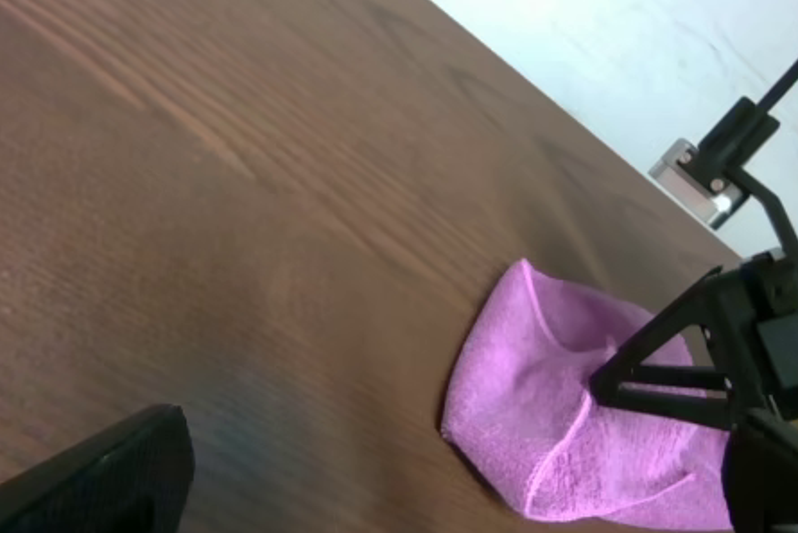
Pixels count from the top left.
how far ahead along the gripper direction is the cloth located at column 578, row 460 Answer: Around 5.2 inches.
What lateral correction lines the TCP up with the cloth located at column 578, row 460? Answer: 2.4 inches to the right.
What's the gripper-frame vertical offset between the gripper's line and the cloth located at column 578, row 460? Answer: 5.9 inches down.
